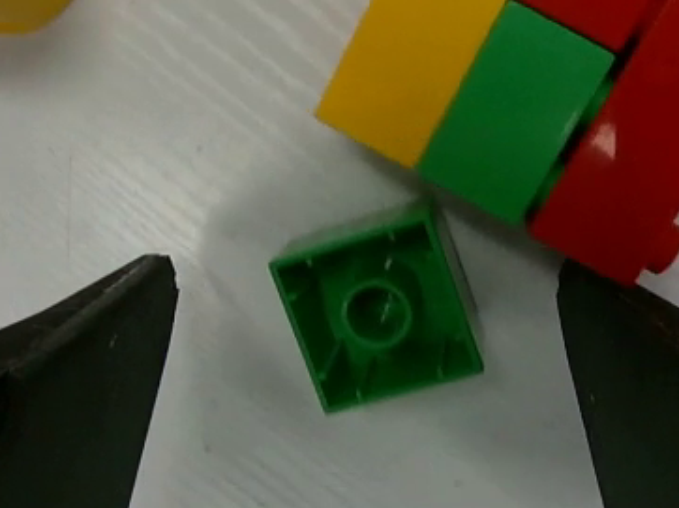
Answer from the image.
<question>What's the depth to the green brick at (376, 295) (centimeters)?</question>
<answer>The estimated depth of the green brick at (376, 295) from the camera is 14.0 centimeters.</answer>
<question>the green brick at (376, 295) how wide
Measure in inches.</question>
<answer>The physical width of the green brick at (376, 295) comes out to 1.3 inches.</answer>
